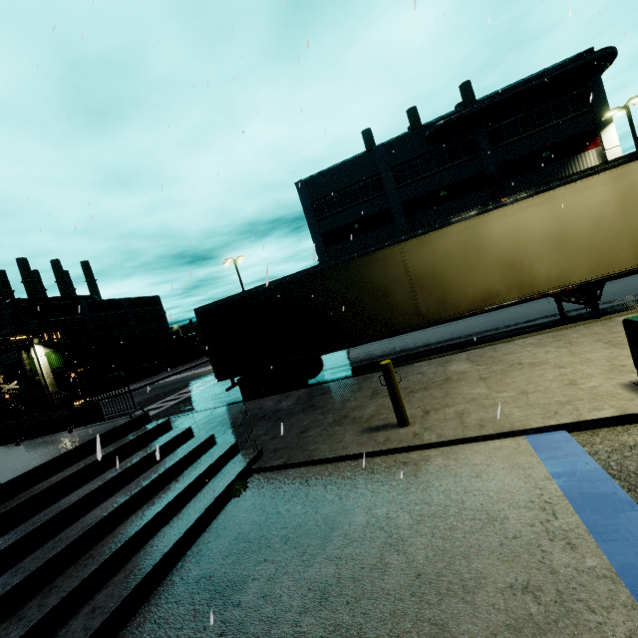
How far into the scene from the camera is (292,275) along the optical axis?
10539 mm

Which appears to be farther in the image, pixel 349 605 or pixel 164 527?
pixel 164 527

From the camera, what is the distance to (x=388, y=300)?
970 centimetres

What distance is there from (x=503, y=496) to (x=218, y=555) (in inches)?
135

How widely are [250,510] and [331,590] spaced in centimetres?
208

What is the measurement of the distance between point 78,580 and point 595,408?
6758 millimetres

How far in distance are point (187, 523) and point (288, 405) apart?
5.03 meters

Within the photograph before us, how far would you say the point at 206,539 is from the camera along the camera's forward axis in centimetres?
434

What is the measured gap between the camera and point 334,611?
2.78 m

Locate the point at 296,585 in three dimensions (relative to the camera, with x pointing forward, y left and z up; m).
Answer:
(3.16, 0.22, -2.64)

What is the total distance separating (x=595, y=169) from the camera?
785cm

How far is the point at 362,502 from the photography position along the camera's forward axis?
4109 millimetres

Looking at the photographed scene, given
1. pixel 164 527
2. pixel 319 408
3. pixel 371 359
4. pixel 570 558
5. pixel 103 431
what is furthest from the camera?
pixel 371 359

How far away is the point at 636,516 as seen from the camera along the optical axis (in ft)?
9.14

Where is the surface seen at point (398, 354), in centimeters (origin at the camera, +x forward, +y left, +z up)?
(1284, -319, -142)

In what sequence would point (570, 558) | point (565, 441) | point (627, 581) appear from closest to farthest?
1. point (627, 581)
2. point (570, 558)
3. point (565, 441)

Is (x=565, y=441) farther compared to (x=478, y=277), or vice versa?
(x=478, y=277)

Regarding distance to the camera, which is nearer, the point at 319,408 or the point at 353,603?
the point at 353,603

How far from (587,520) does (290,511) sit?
3.30m

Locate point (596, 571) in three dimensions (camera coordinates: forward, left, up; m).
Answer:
(2.45, -2.13, -1.94)

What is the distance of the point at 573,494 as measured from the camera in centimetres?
322

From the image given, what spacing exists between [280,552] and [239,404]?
815cm

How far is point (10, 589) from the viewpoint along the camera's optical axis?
3.33 metres
